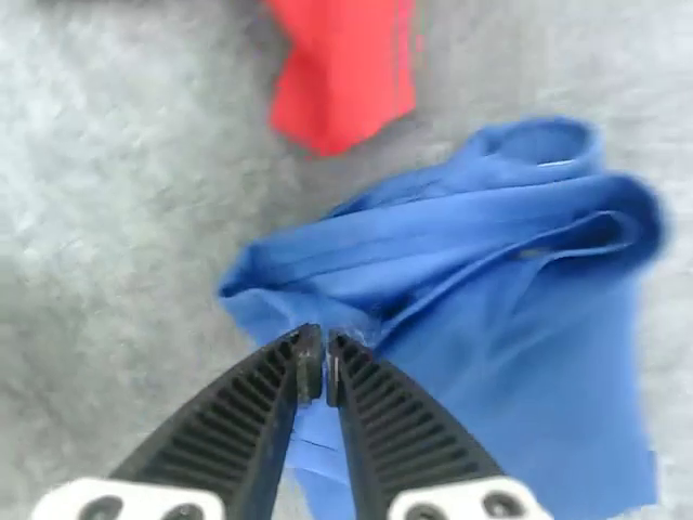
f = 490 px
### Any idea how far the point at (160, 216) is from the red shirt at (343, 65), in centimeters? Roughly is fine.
9cm.

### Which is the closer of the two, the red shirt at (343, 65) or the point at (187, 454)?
The point at (187, 454).

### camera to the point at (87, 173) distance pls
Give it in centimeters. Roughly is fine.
17cm.

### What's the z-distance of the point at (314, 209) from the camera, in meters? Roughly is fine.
0.19m.

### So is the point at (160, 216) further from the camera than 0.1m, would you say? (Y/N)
Y.

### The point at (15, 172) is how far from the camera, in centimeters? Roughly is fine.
17cm.

